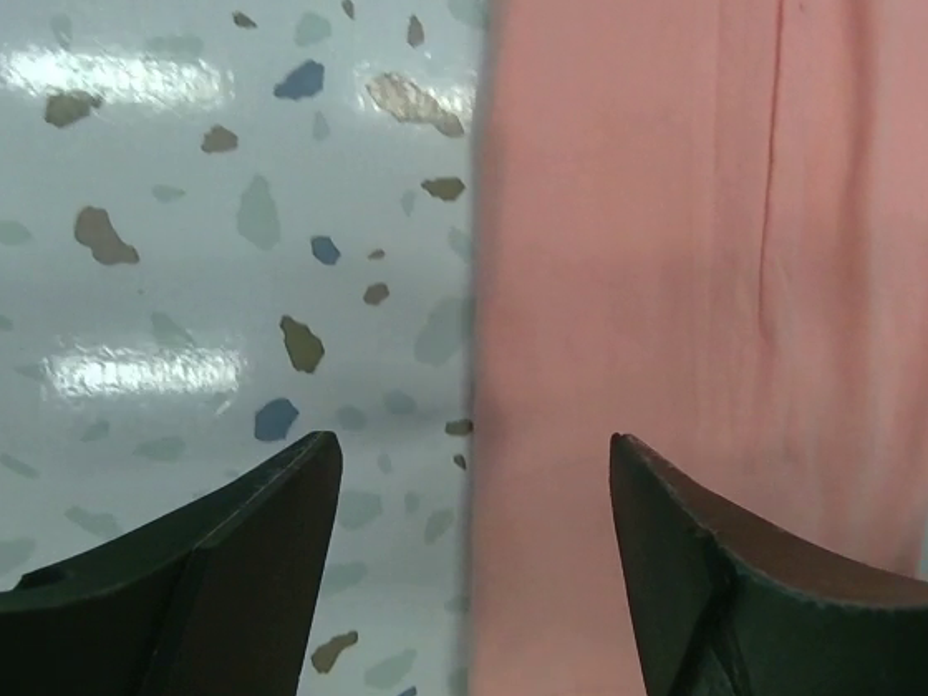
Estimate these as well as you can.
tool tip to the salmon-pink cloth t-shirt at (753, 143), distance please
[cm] Roughly 14.8 cm
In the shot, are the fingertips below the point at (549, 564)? No
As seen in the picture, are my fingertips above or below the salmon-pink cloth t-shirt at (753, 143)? Below
